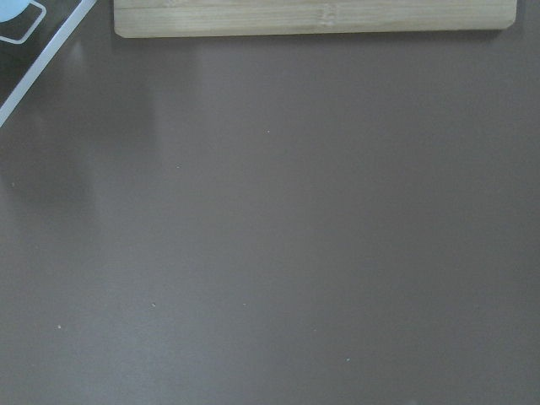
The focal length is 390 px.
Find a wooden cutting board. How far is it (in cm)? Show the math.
Location: (139, 18)
Opposite edges: (115, 18), (514, 18)
Span in the image = 514 − 115 = 399 px
Real span ≈ 34.1 cm
Distance from the camera = focal length × real span ÷ span in the image = 390 × 34.1 ÷ 399 = 33.3 cm
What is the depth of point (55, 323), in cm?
37.6
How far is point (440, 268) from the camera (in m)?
0.354
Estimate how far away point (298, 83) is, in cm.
34.9
